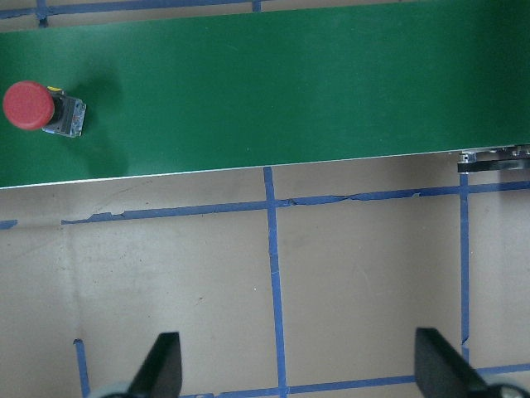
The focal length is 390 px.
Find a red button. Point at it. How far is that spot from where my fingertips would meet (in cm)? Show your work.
Where the fingertips would meet: pixel (294, 337), depth ≈ 16.0 cm
Red button: pixel (28, 103), depth ≈ 31.9 cm
Ahead = object depth - fingertip depth = 31.9 - 16.0 = 15.9 cm
Right of the fingertips ≈ -21.0 cm
Down from the fingertips ≈ -13.7 cm
Straight-line distance = sqrt(ahead^2 + right^2 + down^2) = sqrt(15.9^2 + (-21.0)^2 + (-13.7)^2) = 29.7 cm
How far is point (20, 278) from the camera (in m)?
0.46
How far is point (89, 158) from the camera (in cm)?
38.2
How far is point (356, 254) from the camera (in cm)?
47.6
